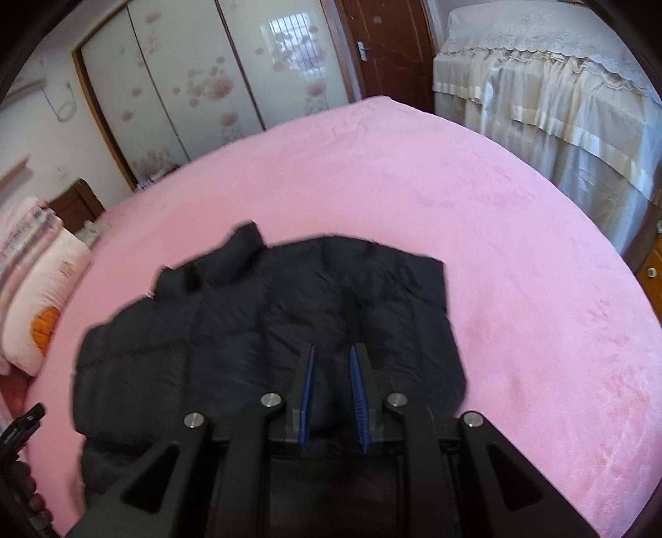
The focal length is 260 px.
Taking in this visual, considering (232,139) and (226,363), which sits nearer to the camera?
(226,363)

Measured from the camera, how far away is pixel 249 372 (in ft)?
0.564

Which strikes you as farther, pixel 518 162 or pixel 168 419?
pixel 518 162

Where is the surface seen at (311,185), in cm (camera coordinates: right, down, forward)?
(-4.3, -20.7, 50.0)

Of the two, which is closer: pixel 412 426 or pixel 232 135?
pixel 412 426

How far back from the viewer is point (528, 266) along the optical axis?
0.236 meters

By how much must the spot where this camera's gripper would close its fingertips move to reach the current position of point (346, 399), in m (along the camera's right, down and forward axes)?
(0.009, 0.041, 0.031)

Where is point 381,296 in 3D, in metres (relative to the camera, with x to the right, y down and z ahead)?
(0.045, 0.011, 0.229)

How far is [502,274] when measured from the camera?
24.2 centimetres

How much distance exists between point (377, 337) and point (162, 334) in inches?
8.12

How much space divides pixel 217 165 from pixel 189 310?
0.933 metres

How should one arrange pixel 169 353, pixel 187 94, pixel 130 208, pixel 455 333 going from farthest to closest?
1. pixel 187 94
2. pixel 130 208
3. pixel 455 333
4. pixel 169 353

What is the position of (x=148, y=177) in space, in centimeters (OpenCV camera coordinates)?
(-173.0, -101.0, 177.4)

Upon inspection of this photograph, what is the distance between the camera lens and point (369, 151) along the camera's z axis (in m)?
0.550

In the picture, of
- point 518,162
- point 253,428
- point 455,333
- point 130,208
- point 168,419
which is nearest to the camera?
point 253,428

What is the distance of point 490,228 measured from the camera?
29.0 cm

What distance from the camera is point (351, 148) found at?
0.590 metres

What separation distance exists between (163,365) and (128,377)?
0.181 ft

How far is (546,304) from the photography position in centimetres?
20.1

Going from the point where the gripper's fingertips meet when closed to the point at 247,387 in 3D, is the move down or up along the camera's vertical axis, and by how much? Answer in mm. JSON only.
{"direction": "down", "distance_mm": 36}

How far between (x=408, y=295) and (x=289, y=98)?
1.976m

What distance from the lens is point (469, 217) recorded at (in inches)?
12.34

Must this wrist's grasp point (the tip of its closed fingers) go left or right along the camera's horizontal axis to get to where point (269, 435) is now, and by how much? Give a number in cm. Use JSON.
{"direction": "left", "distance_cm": 2.0}

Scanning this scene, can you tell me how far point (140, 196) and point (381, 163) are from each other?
1.507m

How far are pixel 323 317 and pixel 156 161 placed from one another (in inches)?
95.94

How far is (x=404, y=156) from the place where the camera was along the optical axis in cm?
48.5

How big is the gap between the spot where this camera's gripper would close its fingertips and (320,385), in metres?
0.048
